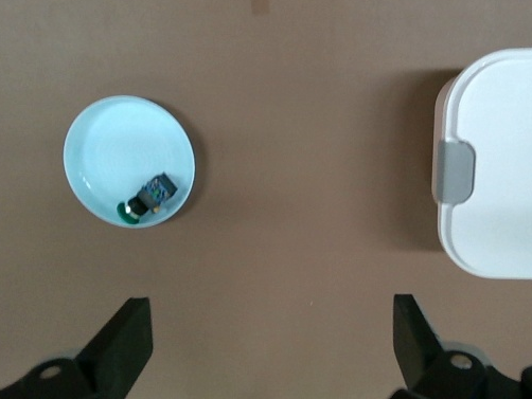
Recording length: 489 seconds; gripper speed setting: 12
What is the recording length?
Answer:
489 seconds
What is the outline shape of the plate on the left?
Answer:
round
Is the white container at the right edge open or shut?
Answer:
shut
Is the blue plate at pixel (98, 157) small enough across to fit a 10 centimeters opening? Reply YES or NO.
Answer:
NO
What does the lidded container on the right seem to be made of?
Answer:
plastic
